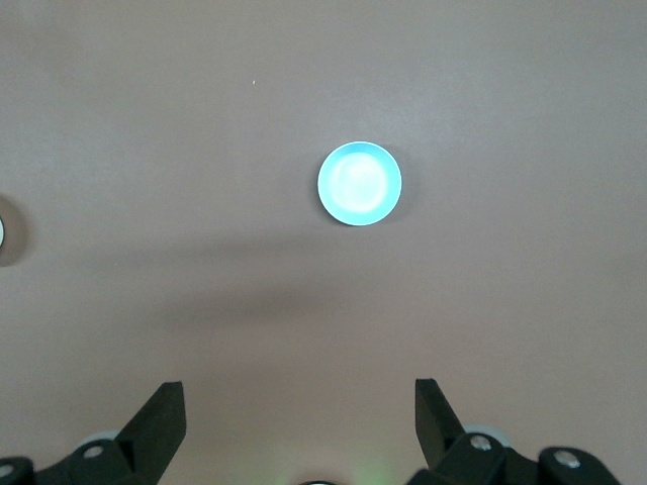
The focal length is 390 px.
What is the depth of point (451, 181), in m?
0.599
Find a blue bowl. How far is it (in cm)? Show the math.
Pixel: (359, 183)
Edges: (317, 183), (401, 183)
Span in the image = 401 - 317 = 84 px
Actual span: about 12.3 cm
Depth = focal length * actual span / span in the image = 390 * 12.3 / 84 = 57.1 cm
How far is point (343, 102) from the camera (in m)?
0.583
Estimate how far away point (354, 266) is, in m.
0.625
